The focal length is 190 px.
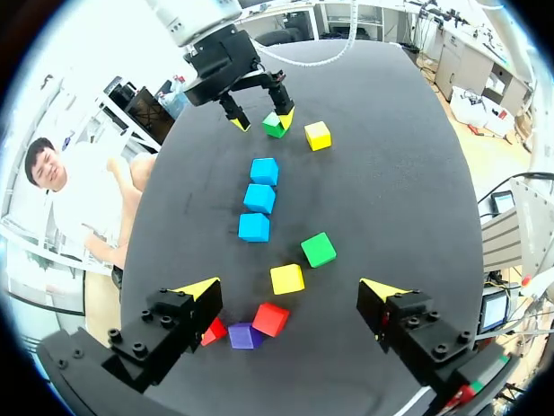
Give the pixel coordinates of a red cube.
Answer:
(272, 319)

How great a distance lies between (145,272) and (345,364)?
0.372m

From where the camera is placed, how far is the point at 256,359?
0.630 feet

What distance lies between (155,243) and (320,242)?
1.000ft

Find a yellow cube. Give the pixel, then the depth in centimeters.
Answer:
(287, 278), 19.6 centimeters

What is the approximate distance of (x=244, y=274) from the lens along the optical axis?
24.2 centimetres

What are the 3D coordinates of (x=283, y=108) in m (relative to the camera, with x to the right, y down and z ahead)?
(0.007, -0.145, 0.248)

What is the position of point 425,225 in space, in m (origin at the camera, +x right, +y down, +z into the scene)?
(0.196, 0.023, 0.194)

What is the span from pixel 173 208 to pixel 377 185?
1.147 ft

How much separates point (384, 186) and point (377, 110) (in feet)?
0.529

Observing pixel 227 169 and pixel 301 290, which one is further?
pixel 227 169

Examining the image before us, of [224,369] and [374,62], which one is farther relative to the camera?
[374,62]

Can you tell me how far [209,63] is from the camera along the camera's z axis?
0.179 m

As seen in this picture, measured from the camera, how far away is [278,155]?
296mm

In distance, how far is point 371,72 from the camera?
12.84 inches

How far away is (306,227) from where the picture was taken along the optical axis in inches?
9.52

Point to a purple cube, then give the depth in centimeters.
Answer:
(243, 336), 18.3 centimeters

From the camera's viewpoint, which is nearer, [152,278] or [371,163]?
[371,163]

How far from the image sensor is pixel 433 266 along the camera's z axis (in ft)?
0.565

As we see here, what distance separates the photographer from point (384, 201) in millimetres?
223
